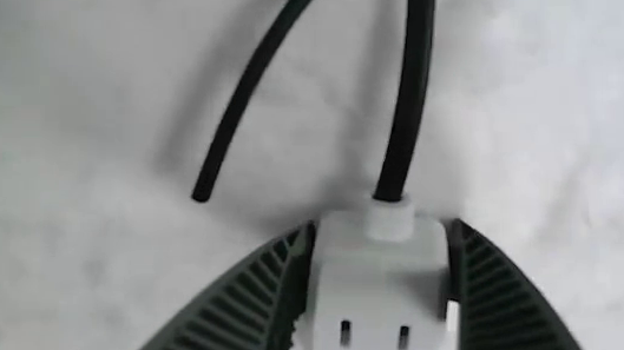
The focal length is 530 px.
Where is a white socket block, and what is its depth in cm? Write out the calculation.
Location: (378, 290)
Endpoints: (306, 313), (444, 318)
Span in pixels = √((444 − 306)² + (318 − 313)²) = 138 px
Actual span ≈ 2.8 cm
Depth = focal length × actual span / span in pixels = 530 × 2.8 / 138 = 10.8 cm
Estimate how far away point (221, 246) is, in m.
0.149
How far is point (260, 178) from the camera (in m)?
0.140
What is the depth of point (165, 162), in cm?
13.7
